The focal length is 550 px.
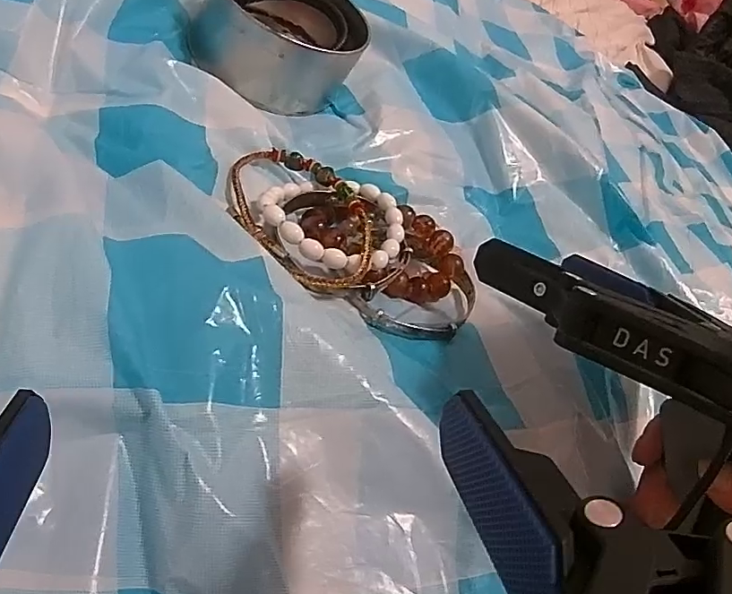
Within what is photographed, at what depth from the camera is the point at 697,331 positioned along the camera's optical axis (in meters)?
0.164

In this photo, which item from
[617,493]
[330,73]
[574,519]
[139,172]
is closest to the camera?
[574,519]

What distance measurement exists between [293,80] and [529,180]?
16.9 centimetres

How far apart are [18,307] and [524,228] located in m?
0.290

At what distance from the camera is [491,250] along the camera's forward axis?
22.5 cm

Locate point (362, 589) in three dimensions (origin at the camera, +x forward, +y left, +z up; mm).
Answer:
(144, -3, -84)

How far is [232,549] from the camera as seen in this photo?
132 millimetres

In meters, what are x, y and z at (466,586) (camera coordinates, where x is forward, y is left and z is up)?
(0.159, -0.036, -0.092)

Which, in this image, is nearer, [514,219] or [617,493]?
[617,493]

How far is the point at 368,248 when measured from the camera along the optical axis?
223 millimetres

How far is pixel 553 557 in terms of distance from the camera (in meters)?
0.074

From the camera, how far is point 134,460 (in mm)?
131

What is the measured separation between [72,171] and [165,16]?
152 mm

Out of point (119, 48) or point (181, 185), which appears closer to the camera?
point (181, 185)

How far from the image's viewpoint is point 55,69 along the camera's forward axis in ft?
0.709

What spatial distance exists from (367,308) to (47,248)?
12.1 centimetres

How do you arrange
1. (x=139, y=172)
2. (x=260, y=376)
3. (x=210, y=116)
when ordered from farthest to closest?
(x=210, y=116), (x=139, y=172), (x=260, y=376)

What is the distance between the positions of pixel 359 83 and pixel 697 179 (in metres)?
0.600

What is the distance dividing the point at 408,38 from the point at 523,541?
360mm

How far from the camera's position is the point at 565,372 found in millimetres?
249

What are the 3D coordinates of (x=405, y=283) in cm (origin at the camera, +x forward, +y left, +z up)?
(24.0, -1.7, 0.6)

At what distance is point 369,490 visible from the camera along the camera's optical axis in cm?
15.7
